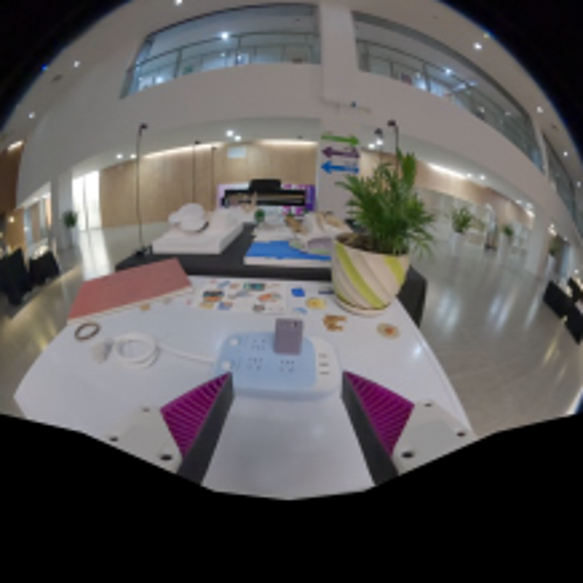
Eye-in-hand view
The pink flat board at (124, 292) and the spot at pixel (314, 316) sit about 0.495 metres from each other.
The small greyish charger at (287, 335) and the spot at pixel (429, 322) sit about 2.123 metres from each other.
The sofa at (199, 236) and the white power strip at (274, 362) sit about 0.807 metres from each other.
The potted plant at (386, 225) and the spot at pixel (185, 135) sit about 4.683 metres from each other.
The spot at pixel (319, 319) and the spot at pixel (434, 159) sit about 5.382 metres from each other.
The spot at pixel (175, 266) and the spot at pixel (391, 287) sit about 0.617 metres from each other.
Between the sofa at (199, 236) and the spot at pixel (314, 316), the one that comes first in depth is the spot at pixel (314, 316).
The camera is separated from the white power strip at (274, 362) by 0.318 metres.
